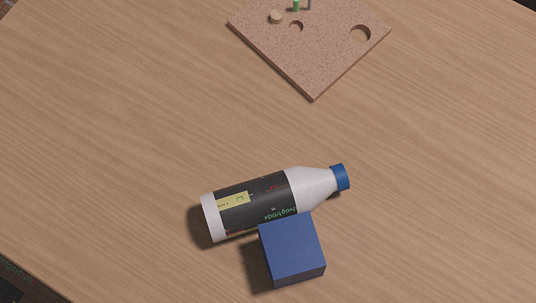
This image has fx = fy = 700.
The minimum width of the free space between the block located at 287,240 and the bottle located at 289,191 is 0.4 centimeters.
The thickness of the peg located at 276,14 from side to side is 1.5 centimeters.
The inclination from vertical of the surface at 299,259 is 90 deg.
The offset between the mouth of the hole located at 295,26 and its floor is 0.9 centimeters.
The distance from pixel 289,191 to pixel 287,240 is 5.5 centimeters.
